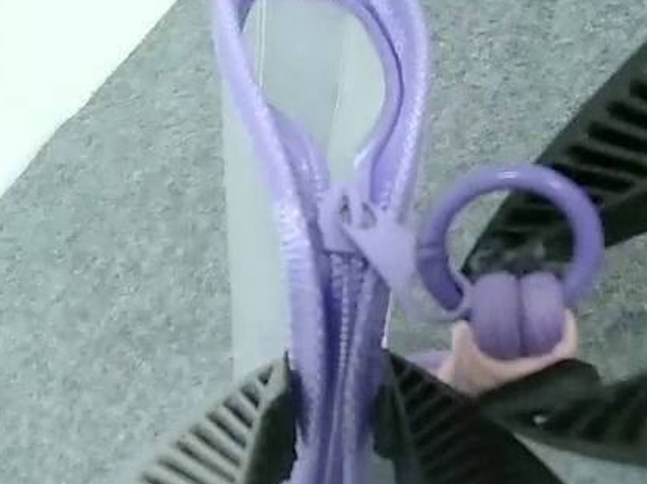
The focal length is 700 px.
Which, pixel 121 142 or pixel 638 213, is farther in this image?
pixel 121 142

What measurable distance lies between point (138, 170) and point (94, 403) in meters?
0.173

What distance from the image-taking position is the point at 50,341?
401 millimetres

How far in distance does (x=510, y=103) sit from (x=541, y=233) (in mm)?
309

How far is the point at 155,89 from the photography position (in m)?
0.535

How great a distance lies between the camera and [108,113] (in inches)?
21.03

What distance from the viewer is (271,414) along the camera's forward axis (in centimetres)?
11.2

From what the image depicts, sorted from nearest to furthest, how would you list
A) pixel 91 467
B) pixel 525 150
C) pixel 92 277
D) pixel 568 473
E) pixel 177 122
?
1. pixel 568 473
2. pixel 91 467
3. pixel 525 150
4. pixel 92 277
5. pixel 177 122

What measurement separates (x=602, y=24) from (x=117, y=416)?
345 millimetres

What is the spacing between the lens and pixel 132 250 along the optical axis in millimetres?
426

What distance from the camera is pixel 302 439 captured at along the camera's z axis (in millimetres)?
127

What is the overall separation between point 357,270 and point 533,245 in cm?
3.0

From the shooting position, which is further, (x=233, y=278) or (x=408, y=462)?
(x=233, y=278)

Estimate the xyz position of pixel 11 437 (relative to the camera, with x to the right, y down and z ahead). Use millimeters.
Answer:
(-159, 100, 366)

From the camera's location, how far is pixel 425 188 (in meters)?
0.378

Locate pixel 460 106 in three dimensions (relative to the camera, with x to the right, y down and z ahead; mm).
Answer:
(80, -79, 410)

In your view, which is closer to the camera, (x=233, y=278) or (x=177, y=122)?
(x=233, y=278)

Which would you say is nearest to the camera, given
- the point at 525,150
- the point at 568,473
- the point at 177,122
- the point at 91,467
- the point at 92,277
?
the point at 568,473

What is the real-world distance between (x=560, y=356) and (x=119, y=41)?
1.750 feet

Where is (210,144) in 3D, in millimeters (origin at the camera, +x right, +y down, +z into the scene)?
(-74, -64, 468)

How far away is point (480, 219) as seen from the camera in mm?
342

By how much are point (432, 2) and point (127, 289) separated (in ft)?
0.917

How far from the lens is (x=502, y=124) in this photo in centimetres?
38.9
